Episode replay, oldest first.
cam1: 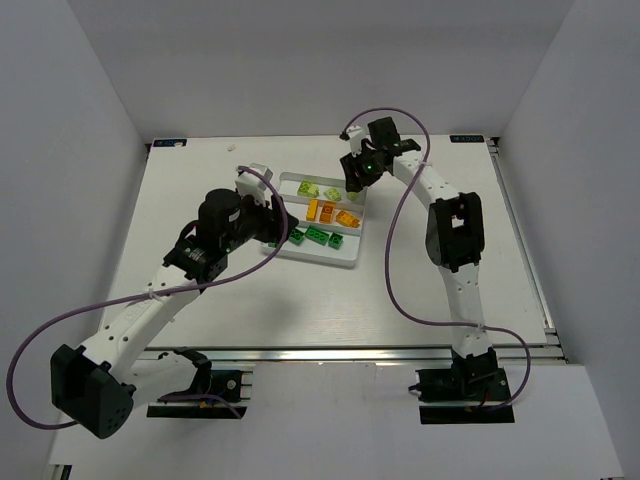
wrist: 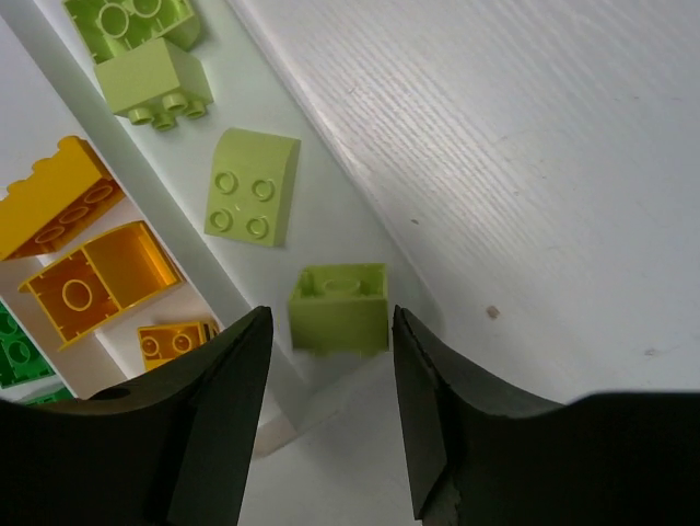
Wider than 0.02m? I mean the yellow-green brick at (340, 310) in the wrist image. yep
